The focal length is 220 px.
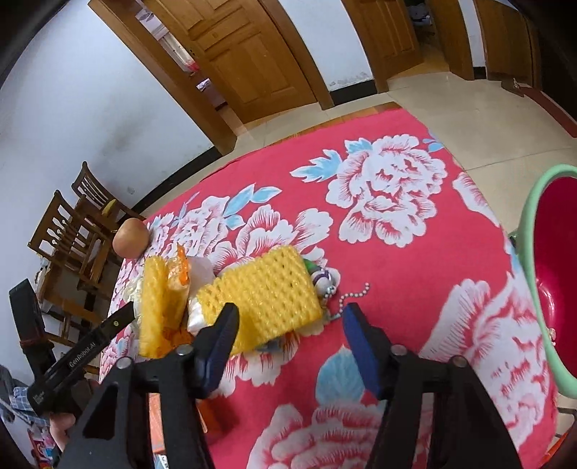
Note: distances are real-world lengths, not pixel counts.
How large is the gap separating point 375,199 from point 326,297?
3.55 inches

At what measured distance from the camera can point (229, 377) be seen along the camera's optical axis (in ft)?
0.484

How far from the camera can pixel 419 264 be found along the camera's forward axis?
12.8cm

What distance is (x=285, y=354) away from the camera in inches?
5.49

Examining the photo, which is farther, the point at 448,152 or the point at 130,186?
the point at 130,186

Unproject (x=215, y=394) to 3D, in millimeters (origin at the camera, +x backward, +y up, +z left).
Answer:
(-144, -116, 59)

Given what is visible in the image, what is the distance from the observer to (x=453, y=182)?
139 mm

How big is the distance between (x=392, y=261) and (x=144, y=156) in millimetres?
2137

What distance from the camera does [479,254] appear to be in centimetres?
10.8

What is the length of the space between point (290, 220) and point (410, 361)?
6.13 inches

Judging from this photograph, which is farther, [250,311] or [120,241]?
[120,241]

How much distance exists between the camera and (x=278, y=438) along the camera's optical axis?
0.355 feet

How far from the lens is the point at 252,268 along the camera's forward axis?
140 millimetres

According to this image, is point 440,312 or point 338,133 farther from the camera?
point 338,133

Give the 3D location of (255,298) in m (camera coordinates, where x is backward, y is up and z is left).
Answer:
(-0.129, -0.028, 0.020)

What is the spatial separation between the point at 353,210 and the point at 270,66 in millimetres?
1786

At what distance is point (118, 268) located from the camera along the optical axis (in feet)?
5.425
